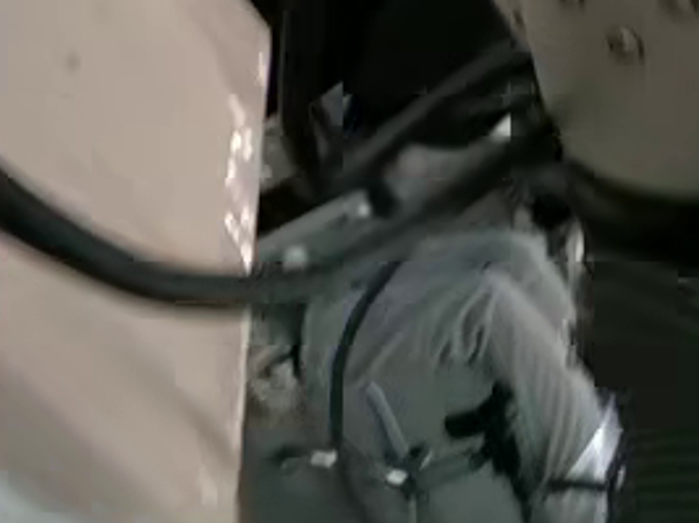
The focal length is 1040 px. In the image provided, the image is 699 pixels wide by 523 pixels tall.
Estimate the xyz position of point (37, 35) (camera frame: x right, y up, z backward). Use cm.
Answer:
(-11.1, 8.1, -35.3)

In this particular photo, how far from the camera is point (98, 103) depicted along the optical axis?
36.9 cm

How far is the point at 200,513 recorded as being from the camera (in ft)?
0.976

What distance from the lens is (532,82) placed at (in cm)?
18.3

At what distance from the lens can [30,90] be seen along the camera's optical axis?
33.0cm

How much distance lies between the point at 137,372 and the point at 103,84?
0.129 m

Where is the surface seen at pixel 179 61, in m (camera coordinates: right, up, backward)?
(-0.077, 0.090, -0.455)

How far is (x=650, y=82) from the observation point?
6.25 inches

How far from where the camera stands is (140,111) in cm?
39.6

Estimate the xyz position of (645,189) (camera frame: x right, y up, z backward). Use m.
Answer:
(0.047, 0.012, -0.176)

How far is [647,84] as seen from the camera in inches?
6.27

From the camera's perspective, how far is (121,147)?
368mm

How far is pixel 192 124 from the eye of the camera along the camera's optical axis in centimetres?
43.4
